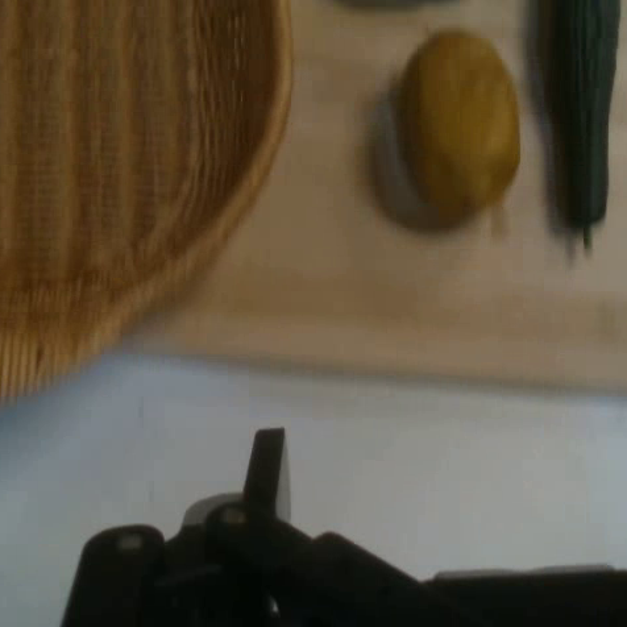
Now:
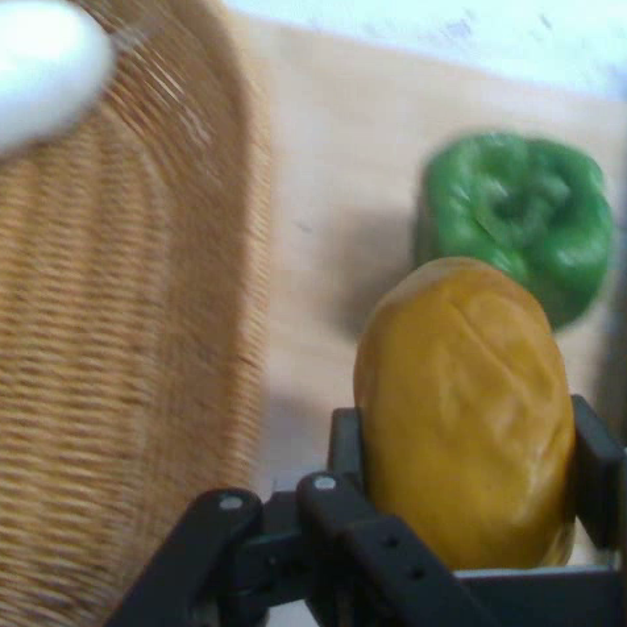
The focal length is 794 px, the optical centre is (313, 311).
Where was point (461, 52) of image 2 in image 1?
out of view
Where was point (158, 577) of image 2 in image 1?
on the gripper
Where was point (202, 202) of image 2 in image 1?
out of view
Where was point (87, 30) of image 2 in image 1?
out of view
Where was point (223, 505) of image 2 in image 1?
on the gripper
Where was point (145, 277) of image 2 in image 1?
out of view
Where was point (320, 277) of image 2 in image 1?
out of view
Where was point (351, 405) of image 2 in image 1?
[338, 49]
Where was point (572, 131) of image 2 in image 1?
out of view
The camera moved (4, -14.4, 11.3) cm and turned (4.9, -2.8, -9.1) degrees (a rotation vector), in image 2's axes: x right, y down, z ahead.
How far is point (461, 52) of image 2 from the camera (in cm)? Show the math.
Same point in image 1: out of view, so can't triangulate
Estimated depth ≈ 42.1 cm
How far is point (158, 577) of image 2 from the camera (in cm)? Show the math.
Same point in image 1: it moves with the camera, so can't triangulate
Estimated depth ≈ 11.4 cm
